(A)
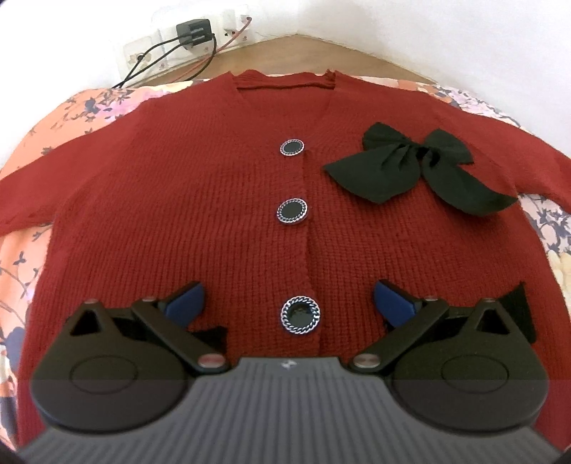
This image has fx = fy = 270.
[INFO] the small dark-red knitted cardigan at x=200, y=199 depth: 18.8 cm
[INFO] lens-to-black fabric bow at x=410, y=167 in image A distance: 20.4 cm
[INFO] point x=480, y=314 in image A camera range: 7.0 cm
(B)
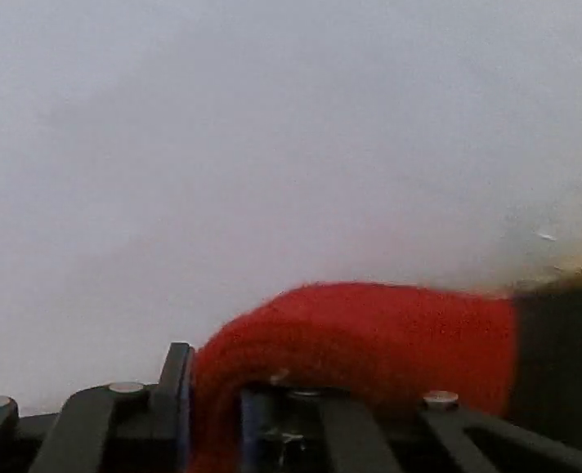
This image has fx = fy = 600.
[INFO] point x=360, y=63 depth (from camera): 18.1 cm
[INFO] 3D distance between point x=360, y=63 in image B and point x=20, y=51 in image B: 11.5 cm
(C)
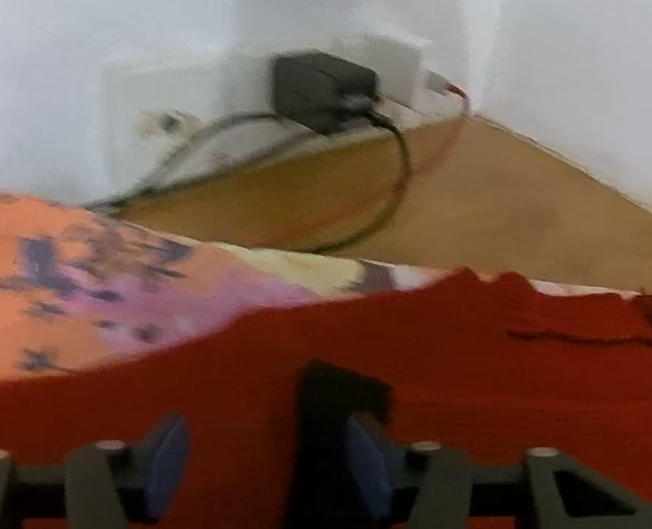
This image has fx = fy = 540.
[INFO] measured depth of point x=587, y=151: 50.6 cm
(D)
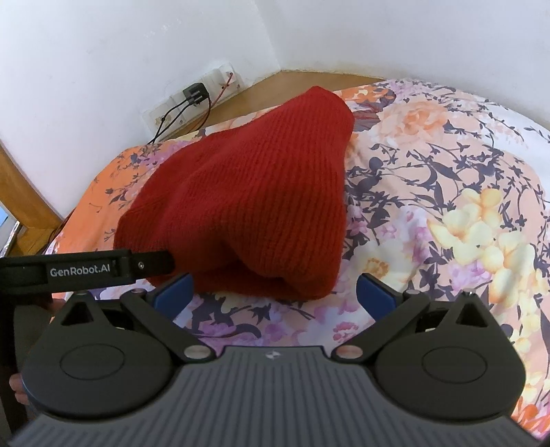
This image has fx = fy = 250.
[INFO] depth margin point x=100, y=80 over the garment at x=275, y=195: 27.3 cm
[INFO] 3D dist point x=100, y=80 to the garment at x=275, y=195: 57.7 cm
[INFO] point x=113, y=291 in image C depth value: 23.6 cm
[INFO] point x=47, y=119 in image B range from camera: 20.6 cm
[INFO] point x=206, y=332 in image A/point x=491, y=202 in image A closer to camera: point x=206, y=332 in image A
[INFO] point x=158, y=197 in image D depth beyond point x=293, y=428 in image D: 19.9 cm
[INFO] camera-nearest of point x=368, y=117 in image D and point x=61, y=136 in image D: point x=368, y=117 in image D
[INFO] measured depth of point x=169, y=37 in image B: 18.4 cm
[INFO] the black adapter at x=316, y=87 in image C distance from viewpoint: 32.9 cm
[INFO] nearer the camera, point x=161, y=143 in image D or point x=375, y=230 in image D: point x=375, y=230 in image D
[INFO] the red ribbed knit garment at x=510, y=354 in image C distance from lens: 24.9 cm
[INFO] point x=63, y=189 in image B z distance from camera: 22.5 cm
